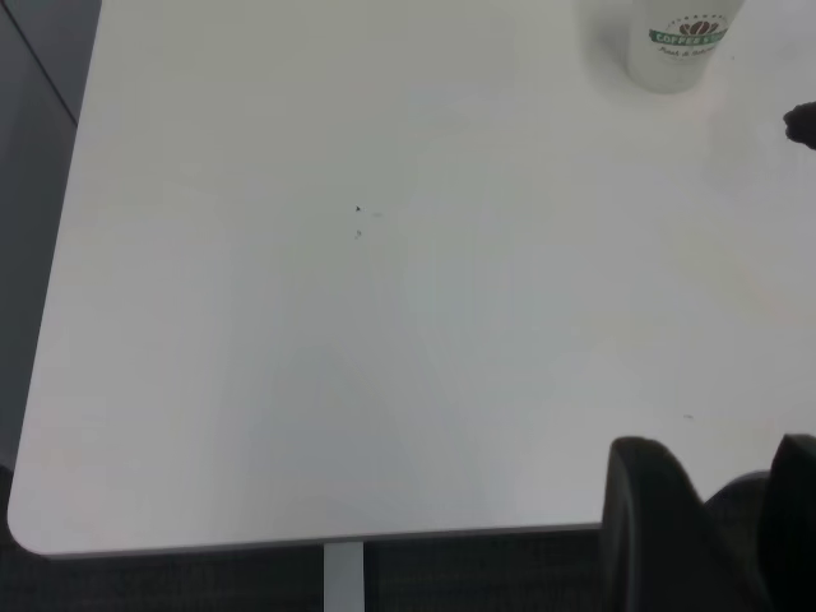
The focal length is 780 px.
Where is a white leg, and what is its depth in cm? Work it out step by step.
Pixel: (344, 580)
Edge pixels: (324, 576), (364, 576)
Size in the image = 364 − 324 = 40 px
Real size ≈ 5.8 cm
Depth = focal length × real size / size in the image = 780 × 5.8 / 40 = 113.1 cm
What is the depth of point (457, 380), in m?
0.486
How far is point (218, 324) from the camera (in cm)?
50.8
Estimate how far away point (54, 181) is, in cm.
75.5
